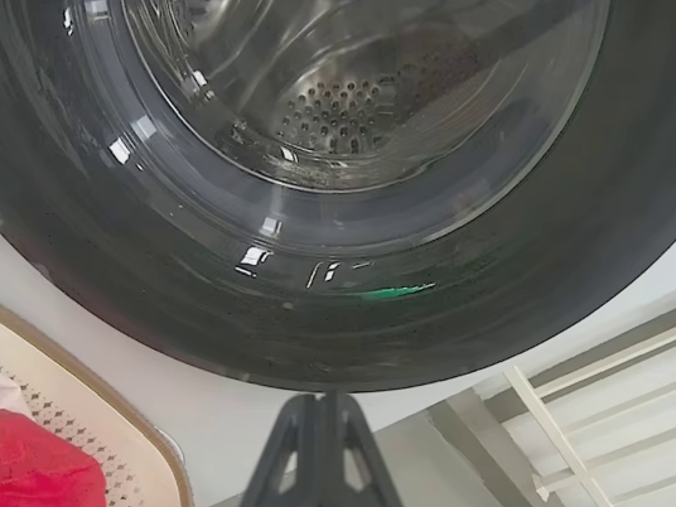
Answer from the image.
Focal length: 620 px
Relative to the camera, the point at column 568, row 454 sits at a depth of one hundred sixty-six centimetres.
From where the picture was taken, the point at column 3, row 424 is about forty-one centimetres away.
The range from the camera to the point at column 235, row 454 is fifty-six centimetres.
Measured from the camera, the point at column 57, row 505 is thirty-nine centimetres away.
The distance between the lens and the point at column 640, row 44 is thirty-four centimetres.
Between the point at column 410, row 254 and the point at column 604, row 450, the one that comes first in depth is the point at column 410, row 254.
